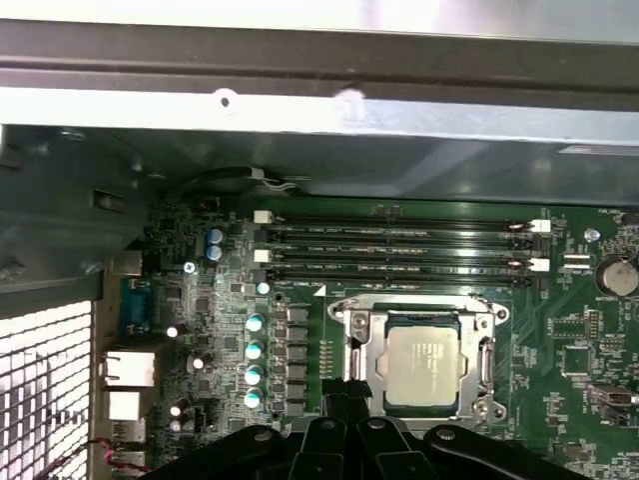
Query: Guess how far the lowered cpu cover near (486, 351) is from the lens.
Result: 21.7 centimeters.
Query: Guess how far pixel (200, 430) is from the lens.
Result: 20.9 centimeters.
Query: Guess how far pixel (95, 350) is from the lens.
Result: 18.3 centimeters.
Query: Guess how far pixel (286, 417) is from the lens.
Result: 22.0 centimeters.
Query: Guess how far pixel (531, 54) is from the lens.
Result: 7.3 centimeters.
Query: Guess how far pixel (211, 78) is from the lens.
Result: 7.2 centimeters.
